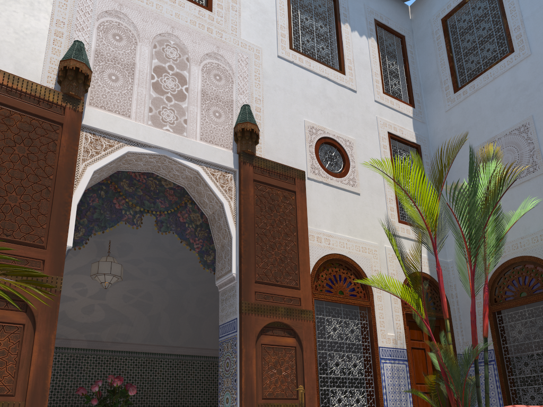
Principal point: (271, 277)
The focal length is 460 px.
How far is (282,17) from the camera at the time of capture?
4.14 m

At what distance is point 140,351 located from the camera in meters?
4.97

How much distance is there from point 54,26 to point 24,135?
0.88 m

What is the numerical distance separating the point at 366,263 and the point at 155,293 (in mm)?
2538

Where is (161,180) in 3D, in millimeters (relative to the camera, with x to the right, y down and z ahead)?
(-788, -694, 3343)

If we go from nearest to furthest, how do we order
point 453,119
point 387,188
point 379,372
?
1. point 379,372
2. point 387,188
3. point 453,119

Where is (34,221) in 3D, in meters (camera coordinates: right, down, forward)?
(-1.26, -0.29, 2.47)

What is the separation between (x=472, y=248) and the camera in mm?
3182

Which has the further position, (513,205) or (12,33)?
(513,205)

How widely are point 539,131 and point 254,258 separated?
268 cm

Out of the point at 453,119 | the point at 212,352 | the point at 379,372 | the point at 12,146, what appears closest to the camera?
the point at 12,146

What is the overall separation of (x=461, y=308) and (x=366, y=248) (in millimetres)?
1145

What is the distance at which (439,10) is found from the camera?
5027mm

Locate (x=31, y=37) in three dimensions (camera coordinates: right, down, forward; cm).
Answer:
(-146, -146, 283)

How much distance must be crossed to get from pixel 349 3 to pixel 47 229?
157 inches

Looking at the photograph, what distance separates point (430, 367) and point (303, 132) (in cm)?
225

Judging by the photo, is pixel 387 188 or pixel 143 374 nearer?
pixel 387 188

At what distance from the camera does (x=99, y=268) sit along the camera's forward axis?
4.02 meters

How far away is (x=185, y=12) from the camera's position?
11.6ft

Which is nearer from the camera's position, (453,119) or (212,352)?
(453,119)

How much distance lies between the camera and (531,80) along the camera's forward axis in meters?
4.00

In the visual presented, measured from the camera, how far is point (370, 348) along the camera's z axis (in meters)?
3.63

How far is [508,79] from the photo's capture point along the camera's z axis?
4.19 m
